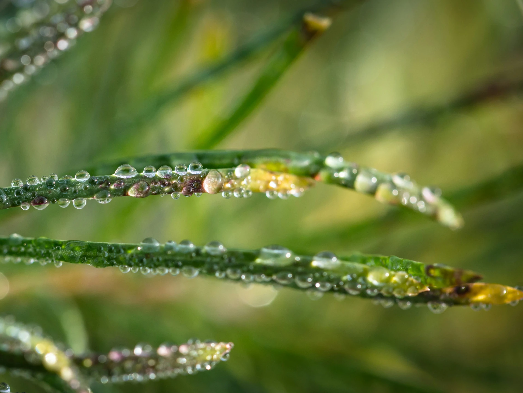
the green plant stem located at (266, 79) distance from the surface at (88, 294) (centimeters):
4.0
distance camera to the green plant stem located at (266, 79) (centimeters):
6.5
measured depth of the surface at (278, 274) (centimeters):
4.8
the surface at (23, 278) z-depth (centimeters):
8.4
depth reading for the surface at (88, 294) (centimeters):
8.9
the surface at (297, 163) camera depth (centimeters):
5.1
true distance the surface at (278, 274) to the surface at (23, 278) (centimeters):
4.5
